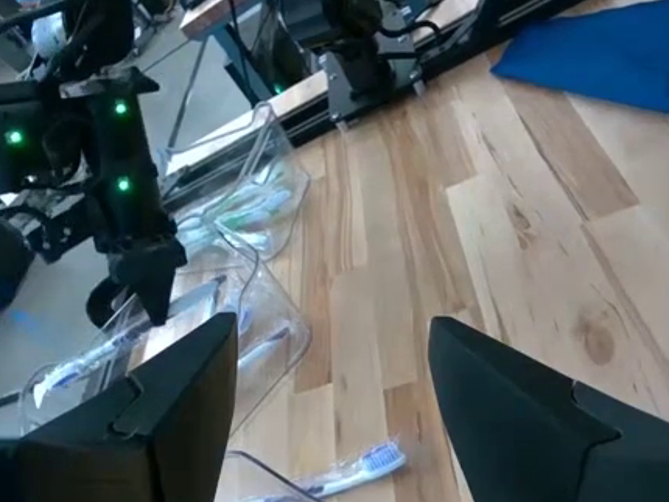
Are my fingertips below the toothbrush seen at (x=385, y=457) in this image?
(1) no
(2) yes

1

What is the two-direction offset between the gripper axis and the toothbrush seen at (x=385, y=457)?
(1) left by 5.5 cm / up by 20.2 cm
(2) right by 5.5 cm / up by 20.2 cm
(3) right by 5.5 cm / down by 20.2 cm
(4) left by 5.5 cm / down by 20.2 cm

3

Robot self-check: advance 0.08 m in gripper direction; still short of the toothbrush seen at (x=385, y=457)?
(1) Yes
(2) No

1

